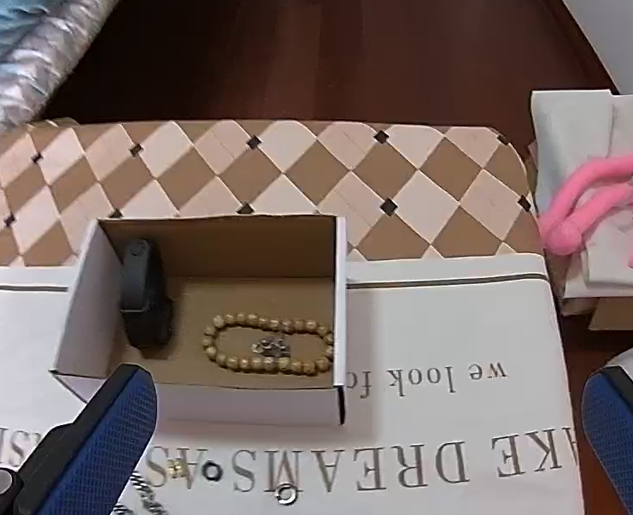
Query: Which is farther out, the spot at pixel (332,38) or the black wristband @ (143,293)?
Result: the spot at pixel (332,38)
Query: Please compare the open cardboard box @ (77,324) and the spot at pixel (245,169) and say which is nearer to the camera.
Result: the open cardboard box @ (77,324)
Query: Work out how far the spot at pixel (410,481) is from the camera's viewpoint. Write numbers in words.
Result: twelve inches
Query: Which is the more distant of the spot at pixel (436,262) and the spot at pixel (213,14)?
Result: the spot at pixel (213,14)
Query: Under 10 inches from the camera, the spot at pixel (508,289)? (Y/N)
Result: N
